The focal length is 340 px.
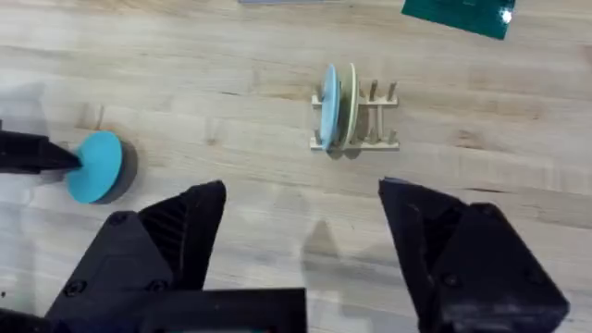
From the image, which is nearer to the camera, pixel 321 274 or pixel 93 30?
pixel 321 274

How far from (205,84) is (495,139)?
449 mm

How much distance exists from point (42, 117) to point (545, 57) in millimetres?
812

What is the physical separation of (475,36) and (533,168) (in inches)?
8.59

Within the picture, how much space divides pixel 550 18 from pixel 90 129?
75.2 cm

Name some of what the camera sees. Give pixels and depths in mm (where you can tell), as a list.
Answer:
- rack (360, 118)
- turquoise plate (95, 166): 526 mm

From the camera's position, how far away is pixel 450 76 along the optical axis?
0.512 metres

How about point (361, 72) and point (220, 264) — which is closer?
point (220, 264)

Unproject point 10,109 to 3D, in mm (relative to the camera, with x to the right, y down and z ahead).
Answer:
(-502, -91, 586)

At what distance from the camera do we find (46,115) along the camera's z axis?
1.887 feet

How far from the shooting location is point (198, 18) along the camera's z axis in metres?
0.592

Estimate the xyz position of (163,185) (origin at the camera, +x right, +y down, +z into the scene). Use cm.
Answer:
(-21.0, 3.7, 51.9)

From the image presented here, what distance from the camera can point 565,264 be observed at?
1.417 feet

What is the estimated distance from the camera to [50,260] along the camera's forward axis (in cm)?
50.9

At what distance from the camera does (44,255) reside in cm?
51.2

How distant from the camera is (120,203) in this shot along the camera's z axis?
0.520 metres

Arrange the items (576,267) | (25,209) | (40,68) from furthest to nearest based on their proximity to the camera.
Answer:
(40,68) → (25,209) → (576,267)

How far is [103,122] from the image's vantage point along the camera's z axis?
55.9 centimetres
